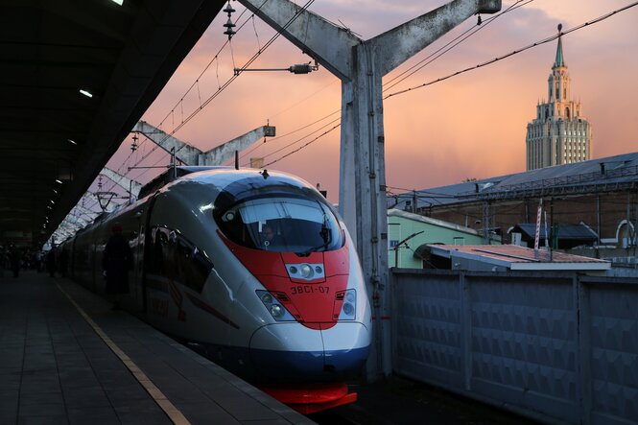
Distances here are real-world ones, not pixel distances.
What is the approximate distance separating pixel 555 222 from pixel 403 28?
5143cm

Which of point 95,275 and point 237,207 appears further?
point 95,275

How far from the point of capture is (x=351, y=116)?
14961 mm

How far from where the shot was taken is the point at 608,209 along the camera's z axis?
2304 inches

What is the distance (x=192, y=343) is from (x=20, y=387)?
10.7 feet

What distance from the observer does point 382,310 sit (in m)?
14.0

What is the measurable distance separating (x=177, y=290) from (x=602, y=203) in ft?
171

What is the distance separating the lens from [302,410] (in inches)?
373

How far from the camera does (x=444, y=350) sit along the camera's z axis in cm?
1203

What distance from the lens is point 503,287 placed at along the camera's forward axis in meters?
10.6

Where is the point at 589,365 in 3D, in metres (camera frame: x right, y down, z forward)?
(2.75, 1.55, 8.67)

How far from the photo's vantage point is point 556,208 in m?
64.9

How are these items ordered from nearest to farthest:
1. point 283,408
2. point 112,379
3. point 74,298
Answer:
point 283,408
point 112,379
point 74,298

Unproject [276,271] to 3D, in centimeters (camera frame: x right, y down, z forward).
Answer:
(-49, 68, 988)

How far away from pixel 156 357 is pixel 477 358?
408 centimetres

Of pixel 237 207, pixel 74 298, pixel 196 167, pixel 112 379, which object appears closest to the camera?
pixel 112 379

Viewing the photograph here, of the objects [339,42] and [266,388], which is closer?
[266,388]

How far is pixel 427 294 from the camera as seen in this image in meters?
12.8

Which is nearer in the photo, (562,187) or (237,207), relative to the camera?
(237,207)

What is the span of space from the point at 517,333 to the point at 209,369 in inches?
144

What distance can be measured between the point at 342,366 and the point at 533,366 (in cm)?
223

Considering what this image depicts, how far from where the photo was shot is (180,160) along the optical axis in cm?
3450

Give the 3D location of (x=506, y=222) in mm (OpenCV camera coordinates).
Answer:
(14858, 762, 67812)
